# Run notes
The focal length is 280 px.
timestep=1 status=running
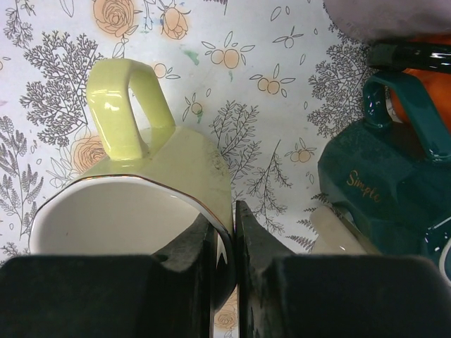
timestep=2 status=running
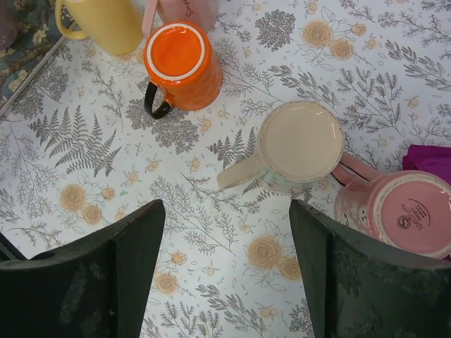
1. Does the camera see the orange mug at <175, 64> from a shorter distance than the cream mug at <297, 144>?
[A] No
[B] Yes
[A] No
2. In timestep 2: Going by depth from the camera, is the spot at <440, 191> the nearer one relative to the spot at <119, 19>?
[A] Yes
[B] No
[A] Yes
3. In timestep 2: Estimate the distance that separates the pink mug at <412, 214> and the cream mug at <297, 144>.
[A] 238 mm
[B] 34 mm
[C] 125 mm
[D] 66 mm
[C] 125 mm
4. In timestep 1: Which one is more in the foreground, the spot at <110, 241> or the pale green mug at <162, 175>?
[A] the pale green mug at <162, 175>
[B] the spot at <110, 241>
[A] the pale green mug at <162, 175>
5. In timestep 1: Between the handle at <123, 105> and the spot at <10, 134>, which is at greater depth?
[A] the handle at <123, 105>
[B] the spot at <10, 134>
[B] the spot at <10, 134>
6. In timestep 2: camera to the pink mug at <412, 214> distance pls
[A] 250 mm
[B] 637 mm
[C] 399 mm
[A] 250 mm
